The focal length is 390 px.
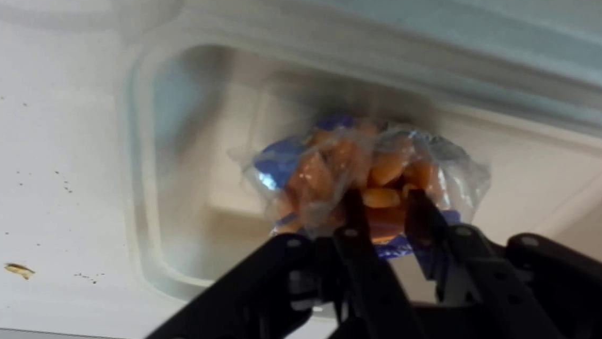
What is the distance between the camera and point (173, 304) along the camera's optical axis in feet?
1.061

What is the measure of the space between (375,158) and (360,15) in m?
0.055

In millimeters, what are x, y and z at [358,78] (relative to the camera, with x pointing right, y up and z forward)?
(22, 34, 146)

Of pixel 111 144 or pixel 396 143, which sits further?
pixel 111 144

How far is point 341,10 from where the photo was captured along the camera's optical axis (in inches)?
5.04

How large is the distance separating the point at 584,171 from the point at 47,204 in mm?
280

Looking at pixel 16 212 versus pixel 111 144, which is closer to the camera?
pixel 111 144

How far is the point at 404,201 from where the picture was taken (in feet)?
0.540

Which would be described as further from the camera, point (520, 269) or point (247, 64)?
point (247, 64)

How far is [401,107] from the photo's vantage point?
160mm

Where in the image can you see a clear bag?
[315, 172]

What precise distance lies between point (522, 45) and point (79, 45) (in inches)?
6.16

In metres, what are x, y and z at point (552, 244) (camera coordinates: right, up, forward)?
(0.076, -0.023, 0.116)

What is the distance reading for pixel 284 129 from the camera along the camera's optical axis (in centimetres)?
17.1

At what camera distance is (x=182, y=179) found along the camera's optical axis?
7.58 inches

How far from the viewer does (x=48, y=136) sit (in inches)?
7.17

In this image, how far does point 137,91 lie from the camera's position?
158 mm

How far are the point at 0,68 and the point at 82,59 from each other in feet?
0.113
